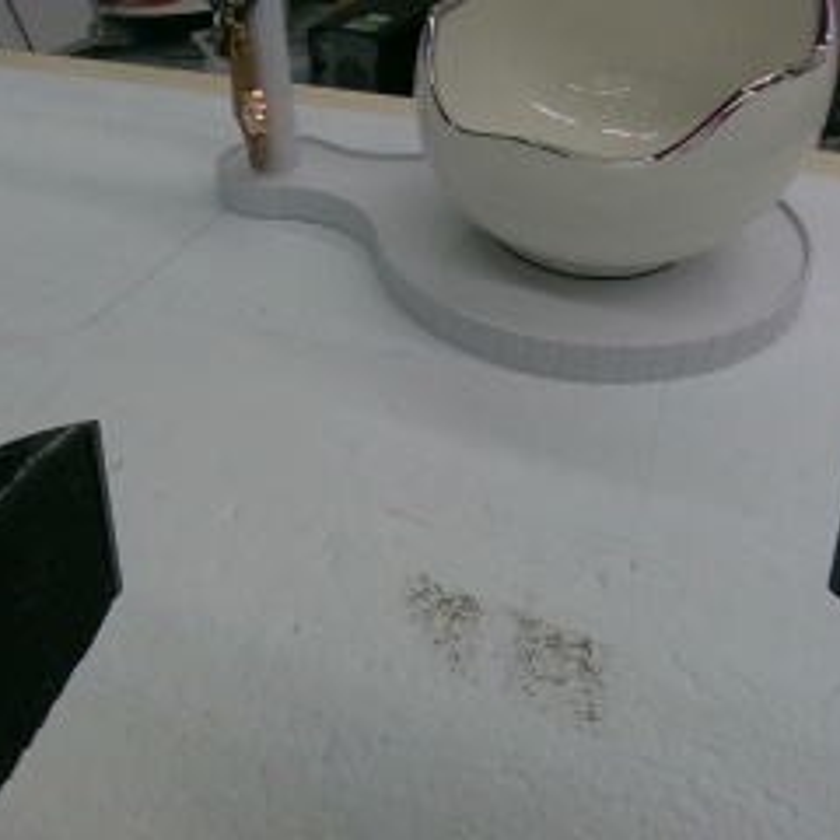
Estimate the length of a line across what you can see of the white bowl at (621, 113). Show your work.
Physical size: about 12.0 cm
Opposite edges: (425, 138), (817, 138)
Apparent size = 817 - 425 = 392 px
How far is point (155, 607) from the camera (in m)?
0.192
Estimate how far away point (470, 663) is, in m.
0.179
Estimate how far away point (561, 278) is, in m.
0.272
